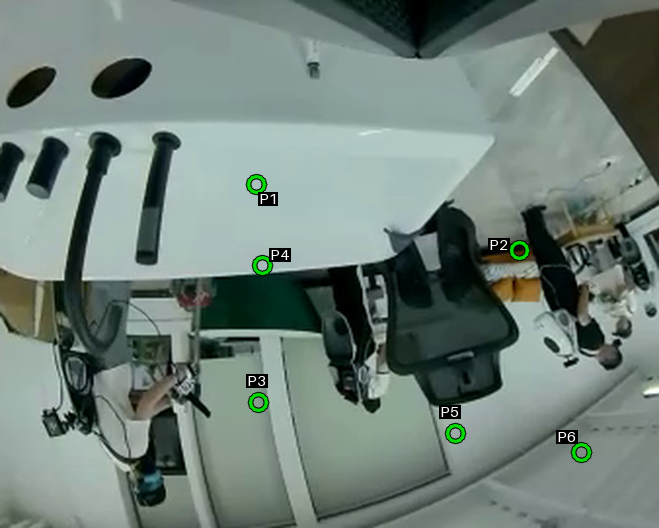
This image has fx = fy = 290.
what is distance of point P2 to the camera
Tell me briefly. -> Estimated at 3.43m.
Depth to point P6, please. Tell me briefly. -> I'd estimate 2.53m.
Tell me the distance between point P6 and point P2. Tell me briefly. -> About 2.79m apart.
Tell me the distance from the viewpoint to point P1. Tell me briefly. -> Maybe 0.92m.
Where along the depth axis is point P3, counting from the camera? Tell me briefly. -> About 3.12m.
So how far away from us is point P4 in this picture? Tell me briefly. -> About 1.04m.
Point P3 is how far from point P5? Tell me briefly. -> It's about 2.22m.
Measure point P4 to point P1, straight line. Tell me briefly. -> Around 0.28m.
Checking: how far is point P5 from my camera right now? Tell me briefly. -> Roughly 3.12m.
